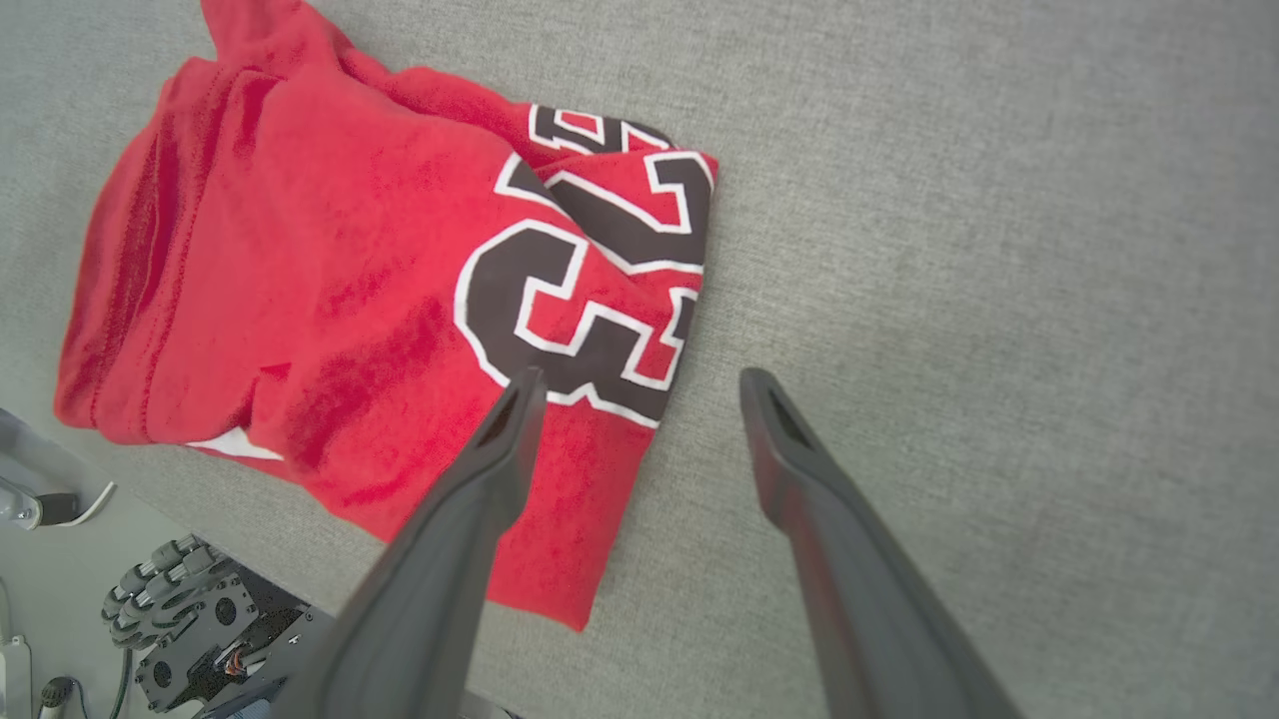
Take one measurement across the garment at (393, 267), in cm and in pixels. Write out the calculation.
Actual span ≈ 14.5 cm
Endpoints: (311, 494), (463, 79)
Apparent span = sqrt((463 - 311)^2 + (494 - 79)^2) = 442 px
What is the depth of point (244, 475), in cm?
20.5
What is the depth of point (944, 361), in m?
0.14
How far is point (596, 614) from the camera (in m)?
0.17
